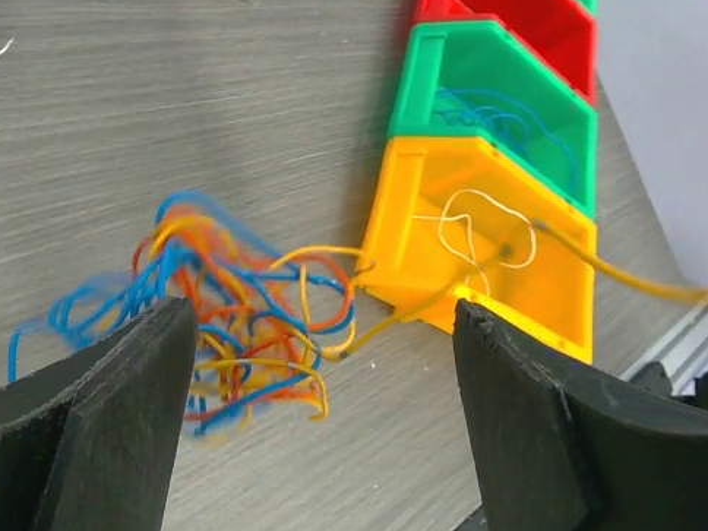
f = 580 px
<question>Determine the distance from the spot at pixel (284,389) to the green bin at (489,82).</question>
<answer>32.2cm</answer>
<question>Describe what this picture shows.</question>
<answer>Two dark gripper fingers are above a grey wood-grain surface with a tangle of blue, orange and yellow cables beside a row of yellow, green and red bins, some with cables inside.</answer>
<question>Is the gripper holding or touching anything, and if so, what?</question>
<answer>The gripper doesn't appear to be clamped on anything, though a yellow cable stretches across the space between its fingers.</answer>
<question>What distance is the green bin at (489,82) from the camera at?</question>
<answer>49.9cm</answer>
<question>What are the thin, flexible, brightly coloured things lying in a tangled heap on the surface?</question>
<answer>Cables or cords</answer>
